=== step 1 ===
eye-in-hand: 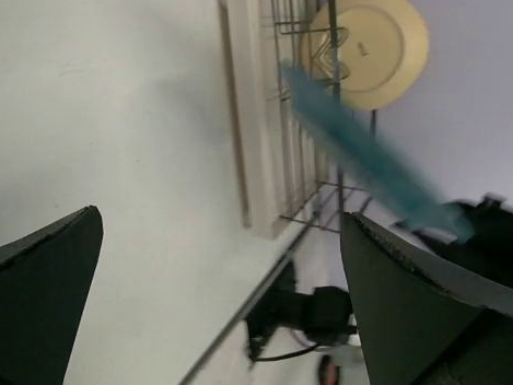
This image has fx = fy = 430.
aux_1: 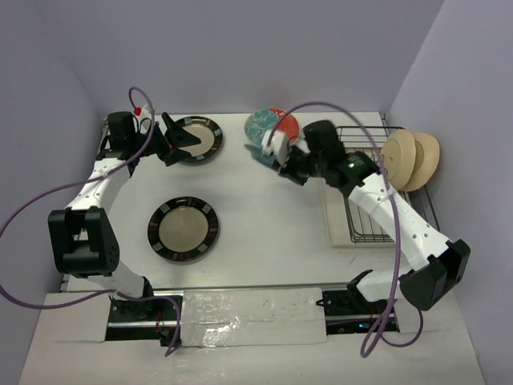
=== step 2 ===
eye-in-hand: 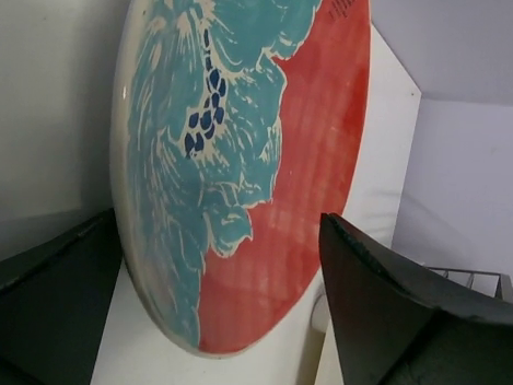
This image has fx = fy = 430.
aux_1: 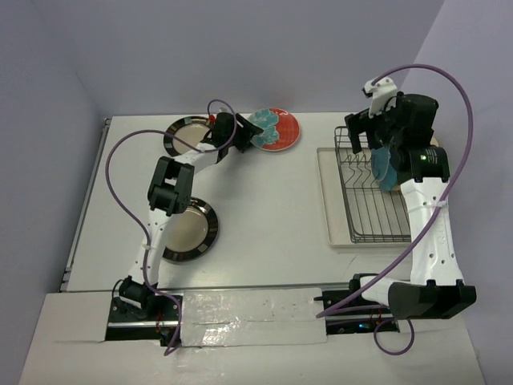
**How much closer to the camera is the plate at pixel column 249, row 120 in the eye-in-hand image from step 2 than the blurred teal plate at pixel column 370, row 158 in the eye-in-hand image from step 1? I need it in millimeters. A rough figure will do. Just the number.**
94

